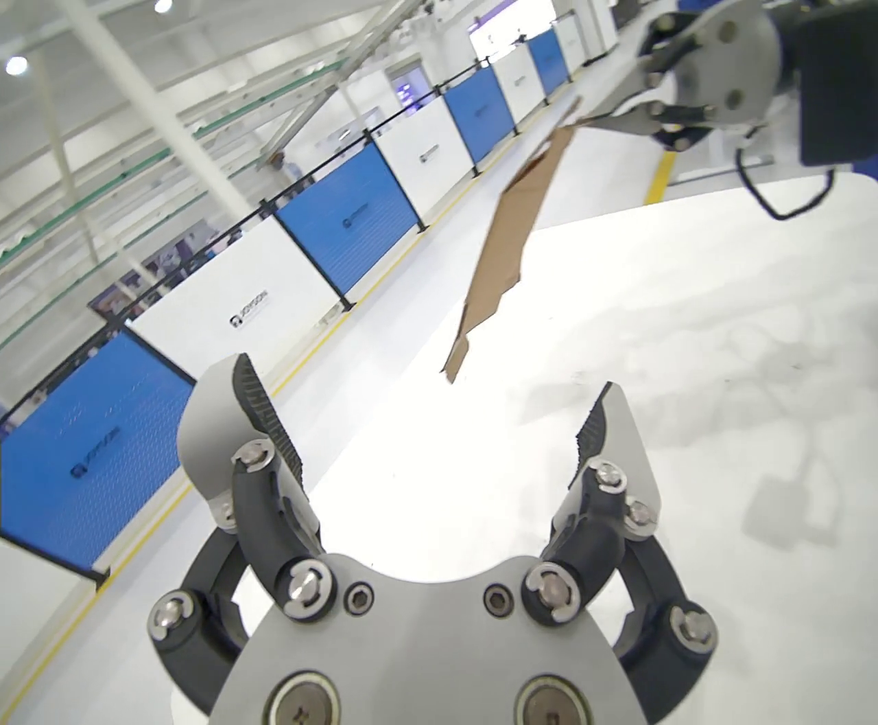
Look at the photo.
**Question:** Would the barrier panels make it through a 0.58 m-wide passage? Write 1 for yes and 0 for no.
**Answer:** 0

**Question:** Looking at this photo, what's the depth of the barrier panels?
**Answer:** 3.13 m

